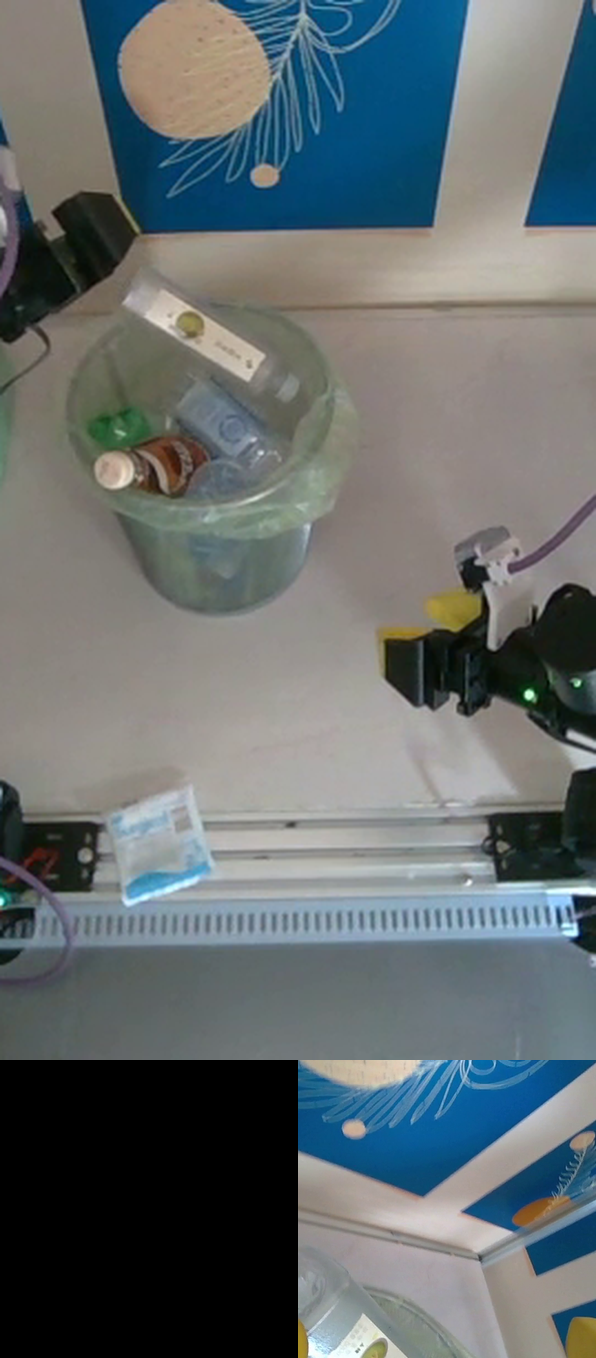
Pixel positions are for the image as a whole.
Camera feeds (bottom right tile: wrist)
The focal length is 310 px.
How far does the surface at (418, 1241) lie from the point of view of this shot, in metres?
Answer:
approximately 0.800 metres
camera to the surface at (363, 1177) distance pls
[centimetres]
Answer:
approximately 57.3 centimetres
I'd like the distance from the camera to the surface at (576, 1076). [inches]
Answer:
approximately 19.3 inches
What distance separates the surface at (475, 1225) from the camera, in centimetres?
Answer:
approximately 84.1 centimetres
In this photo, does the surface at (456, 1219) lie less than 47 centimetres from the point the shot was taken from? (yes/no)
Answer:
no
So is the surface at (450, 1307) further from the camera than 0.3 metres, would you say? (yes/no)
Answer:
yes
